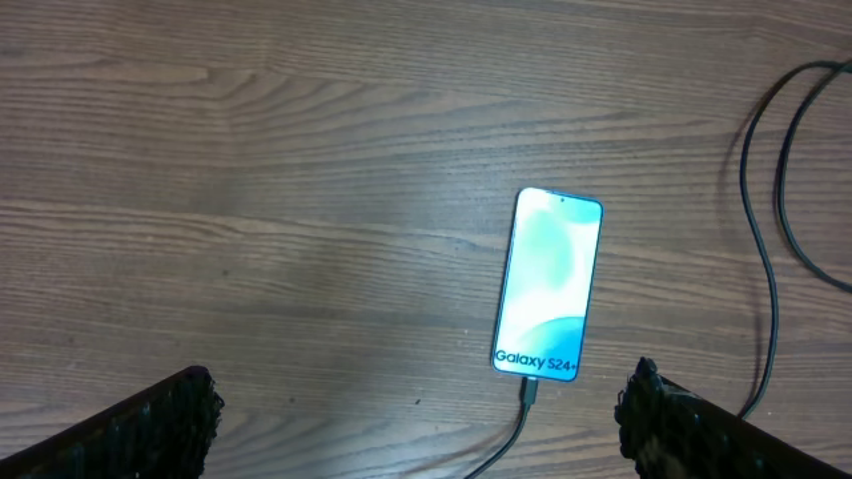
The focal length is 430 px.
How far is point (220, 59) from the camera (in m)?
0.360
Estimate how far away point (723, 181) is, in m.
0.391
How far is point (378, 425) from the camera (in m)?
0.363
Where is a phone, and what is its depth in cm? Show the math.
Location: (546, 300)
Edge pixels: (533, 376), (563, 193)
Size in the image = √((563 − 533)² + (376 − 193)²) = 185 px
Real size ≈ 15.7 cm
Depth = focal length × real size ÷ size in the image = 430 × 15.7 ÷ 185 = 36.5 cm
